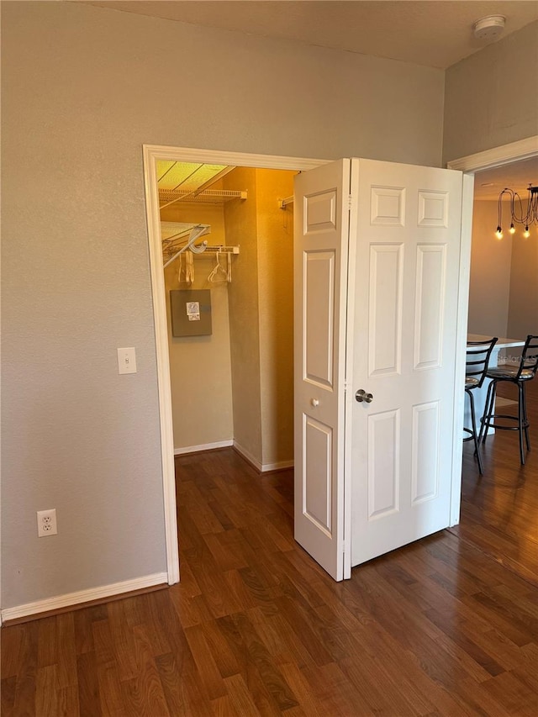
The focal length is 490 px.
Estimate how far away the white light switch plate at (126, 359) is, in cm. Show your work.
Edge pixels: (126, 347), (126, 374)
Actual size ~ 12.9 cm
Size in pixels = 374 - 347 = 27 px
Distance from the camera = focal length * actual size / size in pixels = 490 * 12.9 / 27 = 234.1 cm
